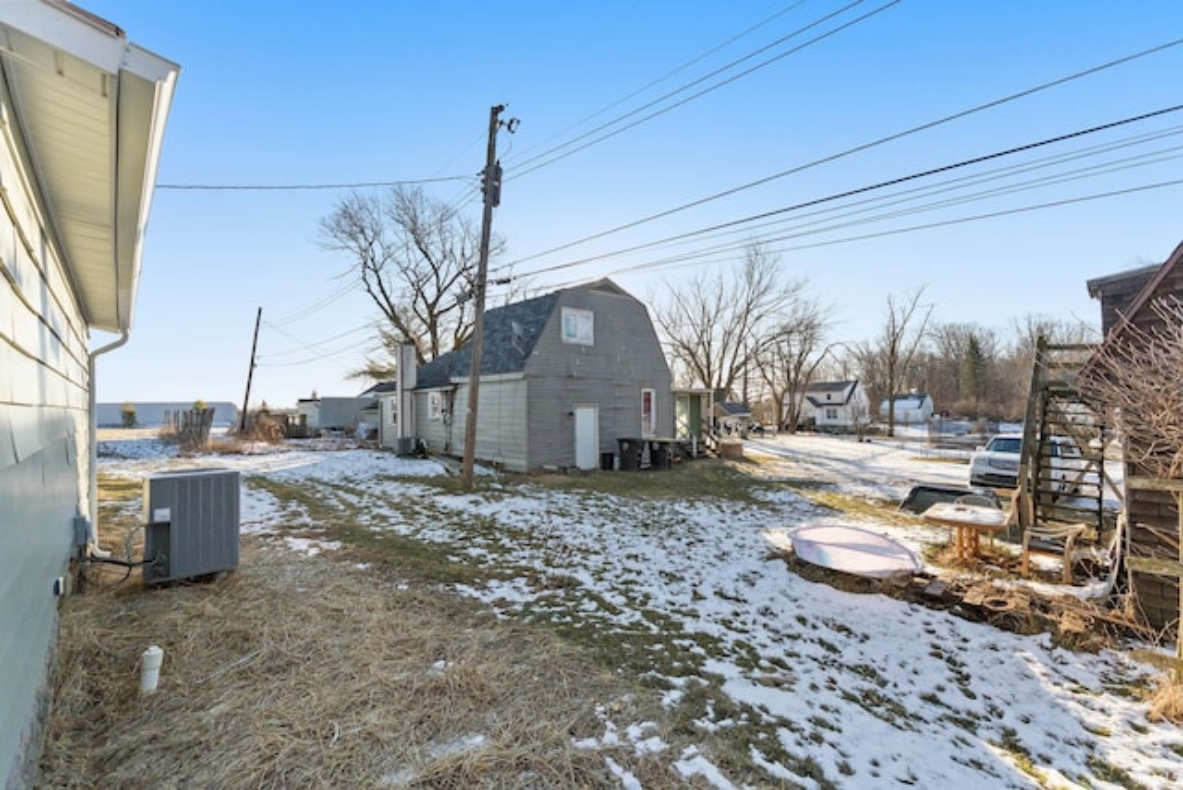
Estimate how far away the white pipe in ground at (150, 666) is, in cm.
328.7
